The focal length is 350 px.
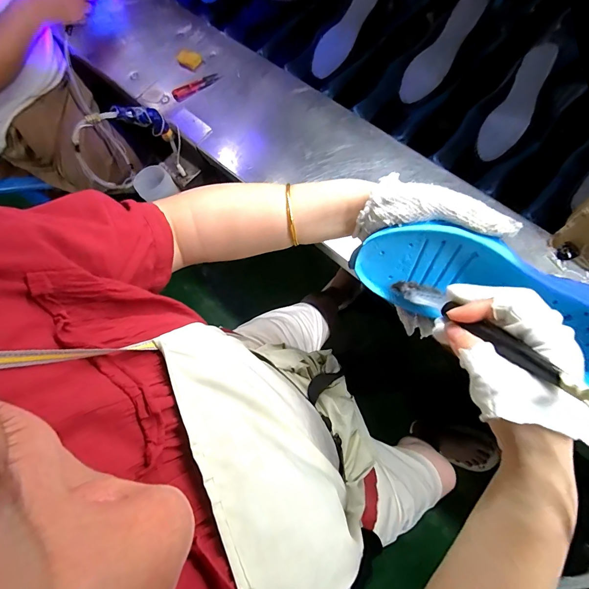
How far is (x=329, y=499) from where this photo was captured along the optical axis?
25.8 centimetres

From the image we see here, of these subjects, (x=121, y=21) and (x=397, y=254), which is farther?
(x=121, y=21)

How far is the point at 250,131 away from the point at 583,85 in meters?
0.645

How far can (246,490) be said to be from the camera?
0.213 m

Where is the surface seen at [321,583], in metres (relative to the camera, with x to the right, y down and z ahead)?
(0.016, 0.172, 0.206)

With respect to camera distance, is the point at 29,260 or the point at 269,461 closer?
the point at 29,260

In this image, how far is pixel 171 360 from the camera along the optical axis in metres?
0.246

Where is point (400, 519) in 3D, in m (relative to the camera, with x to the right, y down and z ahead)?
(0.177, 0.377, 0.580)

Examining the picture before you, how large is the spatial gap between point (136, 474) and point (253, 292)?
115.6 centimetres

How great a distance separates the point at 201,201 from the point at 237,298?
40.50 inches

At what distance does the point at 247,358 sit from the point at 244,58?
2.314 feet

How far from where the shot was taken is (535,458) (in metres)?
0.212

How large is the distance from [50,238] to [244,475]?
0.192 meters

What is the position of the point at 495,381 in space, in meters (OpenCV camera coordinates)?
(0.127, 0.055, 0.219)

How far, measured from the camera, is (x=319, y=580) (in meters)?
0.207

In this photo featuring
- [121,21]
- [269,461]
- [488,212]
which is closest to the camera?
[269,461]

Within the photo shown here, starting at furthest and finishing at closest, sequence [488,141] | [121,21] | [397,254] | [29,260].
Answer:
[121,21]
[488,141]
[397,254]
[29,260]

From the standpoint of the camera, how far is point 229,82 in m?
0.710

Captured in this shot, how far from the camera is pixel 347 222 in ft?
1.094

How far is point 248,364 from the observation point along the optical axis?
0.979 ft

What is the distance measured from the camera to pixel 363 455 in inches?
17.31

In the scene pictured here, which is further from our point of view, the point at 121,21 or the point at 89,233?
the point at 121,21

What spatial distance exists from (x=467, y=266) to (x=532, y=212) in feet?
1.352
